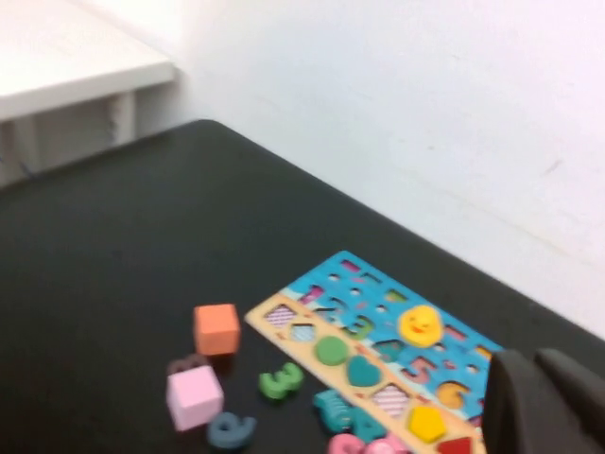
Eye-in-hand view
<question>Compare the orange cube at (216, 327) with the board at (326, 270): which one is closer to the camera?</question>
<answer>the orange cube</answer>
<question>What's the z-distance of the point at (486, 131) from the camera, in millimeters? A rough figure will do.</question>
<answer>693 millimetres</answer>
<question>Now determine: the point at (109, 124) or the point at (323, 421), which is farther from the camera?</question>
<answer>the point at (109, 124)</answer>
